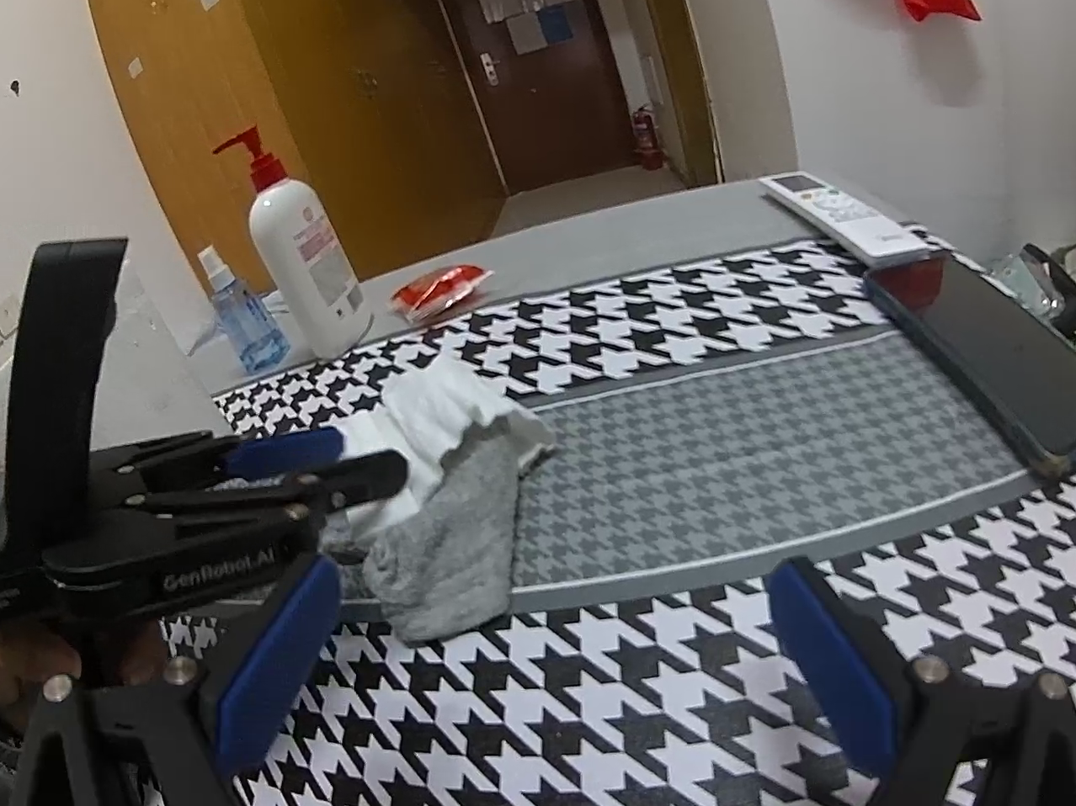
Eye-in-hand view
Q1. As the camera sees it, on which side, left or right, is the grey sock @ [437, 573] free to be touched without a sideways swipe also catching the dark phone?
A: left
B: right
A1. A: left

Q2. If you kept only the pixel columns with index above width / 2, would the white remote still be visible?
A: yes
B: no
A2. A: yes

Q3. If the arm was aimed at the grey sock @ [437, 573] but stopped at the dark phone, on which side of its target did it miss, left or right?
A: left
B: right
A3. B: right

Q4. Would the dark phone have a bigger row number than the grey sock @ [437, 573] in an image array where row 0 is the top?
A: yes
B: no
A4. B: no

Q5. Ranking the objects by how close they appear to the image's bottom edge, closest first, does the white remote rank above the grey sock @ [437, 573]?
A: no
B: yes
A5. A: no

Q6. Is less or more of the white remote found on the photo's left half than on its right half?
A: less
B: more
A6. A: less

